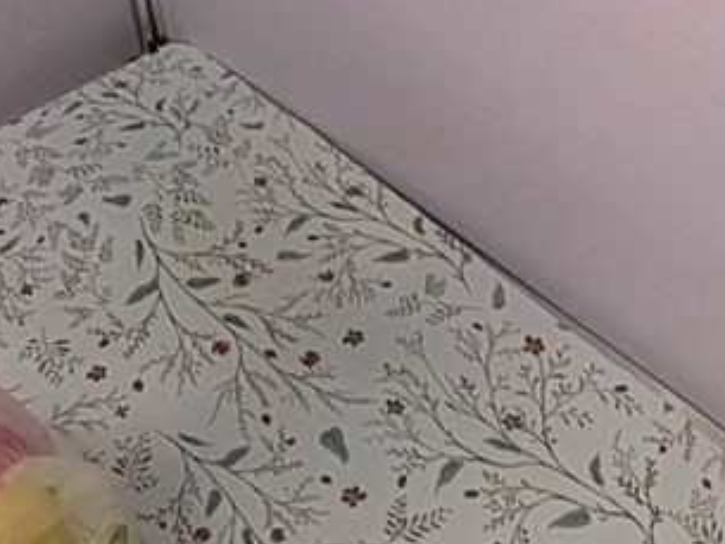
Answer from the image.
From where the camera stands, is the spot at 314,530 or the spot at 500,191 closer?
Closer: the spot at 314,530

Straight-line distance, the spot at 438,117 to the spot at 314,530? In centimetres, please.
Around 35.2 cm.

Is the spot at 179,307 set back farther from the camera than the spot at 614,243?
Yes.

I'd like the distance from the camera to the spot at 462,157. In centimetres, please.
Looks like 68.3 cm.

